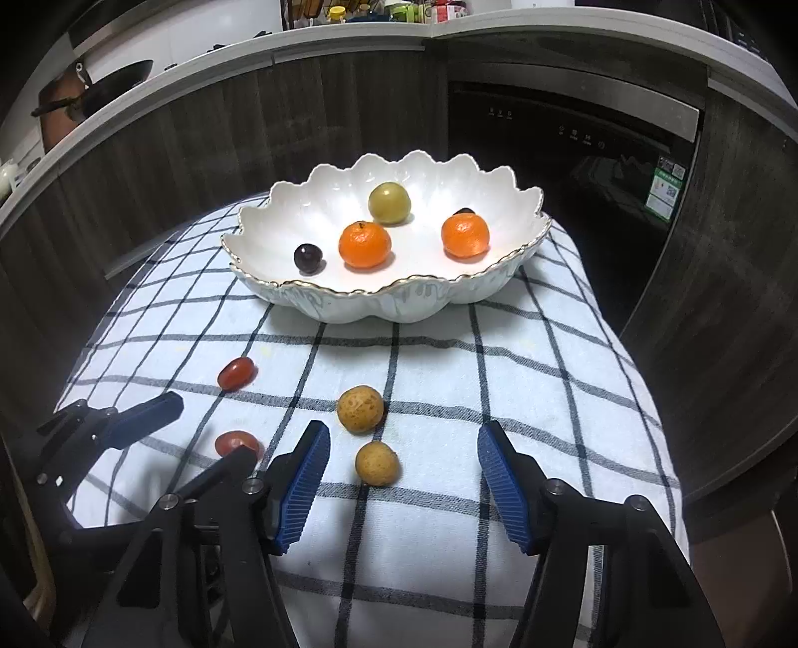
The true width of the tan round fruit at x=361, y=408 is 26 millimetres.
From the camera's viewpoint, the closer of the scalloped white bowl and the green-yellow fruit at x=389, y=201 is the scalloped white bowl.
